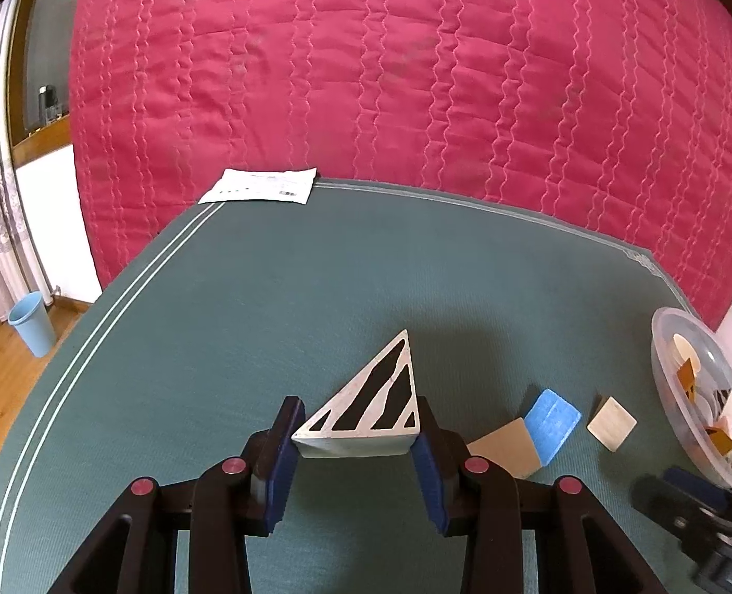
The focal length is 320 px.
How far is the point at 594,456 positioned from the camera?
0.147 meters

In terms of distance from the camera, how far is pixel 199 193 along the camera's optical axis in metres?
0.473

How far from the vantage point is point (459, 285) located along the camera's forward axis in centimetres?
27.1

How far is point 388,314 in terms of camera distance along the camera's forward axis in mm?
234

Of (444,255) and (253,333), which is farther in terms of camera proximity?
(444,255)

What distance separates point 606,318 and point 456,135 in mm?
312

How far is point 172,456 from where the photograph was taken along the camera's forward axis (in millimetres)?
128

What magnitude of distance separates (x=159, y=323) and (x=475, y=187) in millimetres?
441

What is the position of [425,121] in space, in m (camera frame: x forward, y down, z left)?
(0.400, -0.250, -0.085)

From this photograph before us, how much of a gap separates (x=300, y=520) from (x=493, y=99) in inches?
19.89

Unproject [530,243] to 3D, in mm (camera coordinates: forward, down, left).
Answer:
(360, -70, -205)

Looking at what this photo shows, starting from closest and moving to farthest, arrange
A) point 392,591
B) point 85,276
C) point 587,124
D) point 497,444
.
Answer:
point 392,591 → point 497,444 → point 587,124 → point 85,276

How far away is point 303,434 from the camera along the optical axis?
0.092 metres

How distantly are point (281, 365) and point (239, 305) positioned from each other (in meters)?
0.068

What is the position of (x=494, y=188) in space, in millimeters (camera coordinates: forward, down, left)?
(443, -169, -195)

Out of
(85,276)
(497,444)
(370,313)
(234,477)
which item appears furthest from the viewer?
(85,276)

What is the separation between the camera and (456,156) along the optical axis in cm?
42.4

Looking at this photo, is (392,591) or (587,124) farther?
(587,124)

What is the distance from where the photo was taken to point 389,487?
13.4cm

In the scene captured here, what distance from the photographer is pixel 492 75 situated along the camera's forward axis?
0.345 m

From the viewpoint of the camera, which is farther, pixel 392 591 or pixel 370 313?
pixel 370 313

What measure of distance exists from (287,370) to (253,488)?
0.122m

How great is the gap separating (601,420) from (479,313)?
12.7 centimetres
